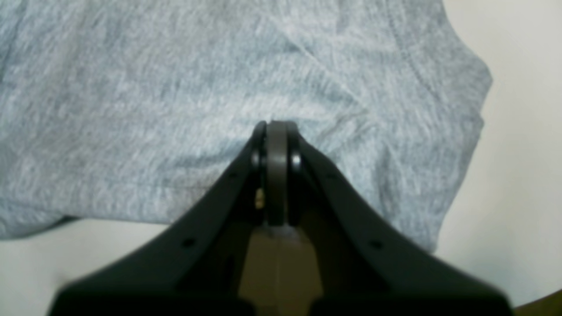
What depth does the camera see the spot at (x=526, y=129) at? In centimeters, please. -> 12.0cm.
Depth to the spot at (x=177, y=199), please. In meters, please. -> 0.103m.
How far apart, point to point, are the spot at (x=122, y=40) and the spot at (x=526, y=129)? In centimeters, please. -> 20.3cm.
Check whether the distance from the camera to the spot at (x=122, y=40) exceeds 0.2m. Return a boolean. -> False
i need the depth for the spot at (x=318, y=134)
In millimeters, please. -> 109mm.
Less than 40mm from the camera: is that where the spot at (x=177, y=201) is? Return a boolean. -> False
